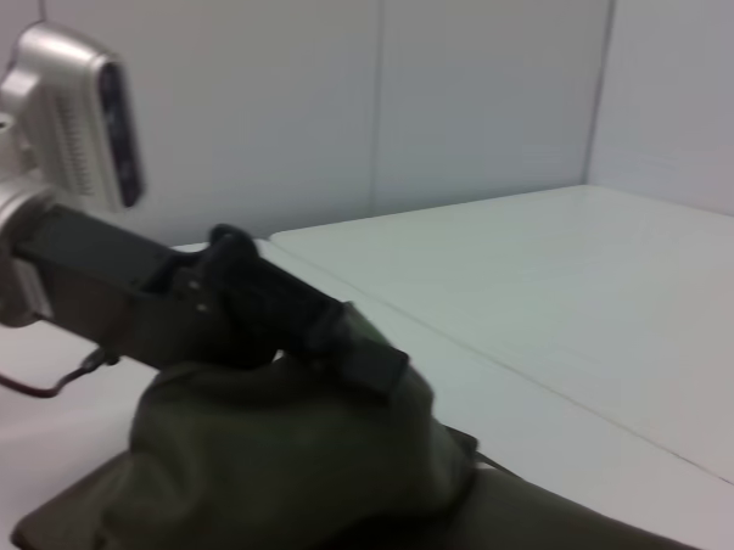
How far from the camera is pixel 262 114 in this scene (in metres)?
0.895

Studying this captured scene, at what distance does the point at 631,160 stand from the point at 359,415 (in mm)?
944

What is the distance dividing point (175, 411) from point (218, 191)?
0.616m

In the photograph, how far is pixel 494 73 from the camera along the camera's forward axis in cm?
106.1

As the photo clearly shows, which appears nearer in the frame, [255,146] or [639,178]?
[255,146]

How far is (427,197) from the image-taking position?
3.530ft

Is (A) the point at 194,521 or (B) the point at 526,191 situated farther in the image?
(B) the point at 526,191

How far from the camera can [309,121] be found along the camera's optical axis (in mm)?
932

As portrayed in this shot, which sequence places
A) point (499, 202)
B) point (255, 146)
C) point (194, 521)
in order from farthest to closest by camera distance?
point (499, 202) → point (255, 146) → point (194, 521)

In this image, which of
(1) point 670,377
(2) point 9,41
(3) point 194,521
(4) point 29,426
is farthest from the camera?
(2) point 9,41

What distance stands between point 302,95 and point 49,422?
558 millimetres

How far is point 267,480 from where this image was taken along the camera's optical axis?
30.5 cm

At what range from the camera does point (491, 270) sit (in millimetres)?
787

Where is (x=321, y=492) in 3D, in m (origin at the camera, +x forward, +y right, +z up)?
(0.316, -0.019, -0.093)

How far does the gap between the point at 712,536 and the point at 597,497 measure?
0.058 meters

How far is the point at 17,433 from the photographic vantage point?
459 mm

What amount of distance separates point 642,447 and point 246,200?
600 mm

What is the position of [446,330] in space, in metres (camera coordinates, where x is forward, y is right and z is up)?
(0.631, 0.068, -0.048)

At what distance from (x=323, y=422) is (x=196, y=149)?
0.610 m

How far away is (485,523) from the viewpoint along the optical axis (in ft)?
1.188

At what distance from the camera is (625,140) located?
1.146 m

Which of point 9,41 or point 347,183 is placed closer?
point 9,41

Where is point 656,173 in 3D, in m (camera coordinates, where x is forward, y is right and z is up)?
(1.110, 0.434, 0.152)
